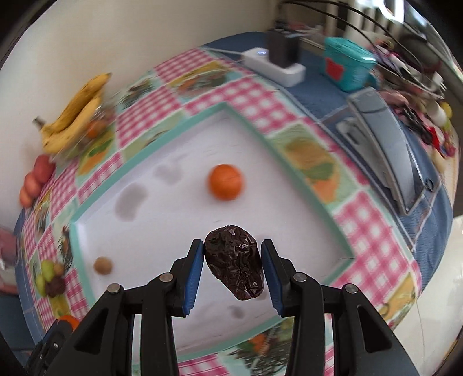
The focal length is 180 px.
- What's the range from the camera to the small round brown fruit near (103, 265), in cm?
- It's about 16.6 centimetres away.
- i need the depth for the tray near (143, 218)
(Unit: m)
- 0.194 metres from the camera.
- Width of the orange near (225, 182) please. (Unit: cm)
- Probably around 3.4 centimetres.
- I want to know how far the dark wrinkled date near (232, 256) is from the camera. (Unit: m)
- Around 0.102 metres.
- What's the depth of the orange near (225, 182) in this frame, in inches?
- The camera is 6.4 inches from the orange near (225, 182).
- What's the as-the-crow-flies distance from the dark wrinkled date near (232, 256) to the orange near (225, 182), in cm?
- roughly 7.8 centimetres
